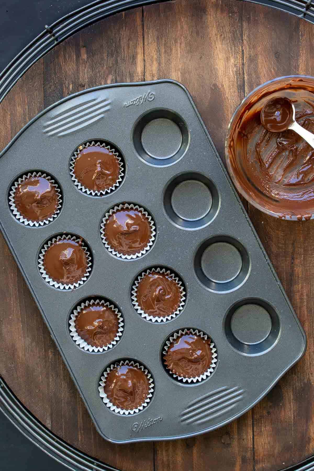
1. is the paper cupcake liner at column 110, row 247 further away than 0.33 m from cam
Reply YES or NO.
YES
2. Is the muffin cup cavity at column 107, row 399 more than 0.7 m from where the picture was taken? Reply YES or NO.
NO
3. From where this photo was taken, how far away is the melted chocolate in liner at column 189, row 355?
0.508 m
4. Distance, the melted chocolate in liner at column 189, row 355 to the chocolate-filled cup at column 125, row 383?
0.059 m
5. is the camera less than 1.3 m away from the chocolate-filled cup at column 125, row 383
Reply YES or NO.
YES
